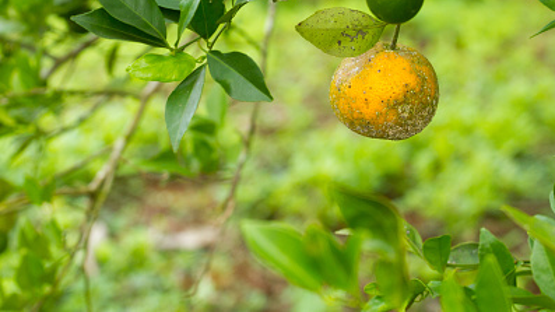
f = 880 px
The 3D distance between the spot at [392, 118] and the orange fruit at [385, 93] comes to 1.7 centimeters.
The orange fruit at [385, 93] appears at a camera distance of 53.1 centimeters.
Seen from the camera, the spot at [109, 7] lies at a depth of 47.4 centimeters.
Looking through the camera, the spot at [348, 32] is about 50.8 centimeters away.
The estimated depth of the spot at [392, 118] from the camera is 53.6 centimeters.
The range from the camera to the spot at [222, 62] is 48.1 centimeters.
